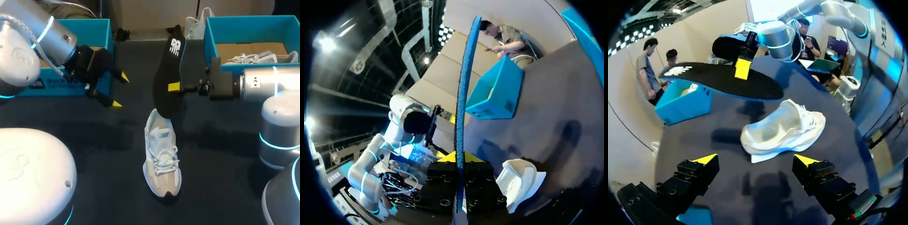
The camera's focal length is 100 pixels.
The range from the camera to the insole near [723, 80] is 15.2 cm.
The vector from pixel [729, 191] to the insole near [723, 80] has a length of 29.3 cm.
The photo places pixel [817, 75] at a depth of 107.3 cm.
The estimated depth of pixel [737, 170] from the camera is 27.7 cm.
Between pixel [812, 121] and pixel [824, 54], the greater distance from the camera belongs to pixel [824, 54].
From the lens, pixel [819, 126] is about 28.5 cm away.
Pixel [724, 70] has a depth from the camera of 16.9 cm.
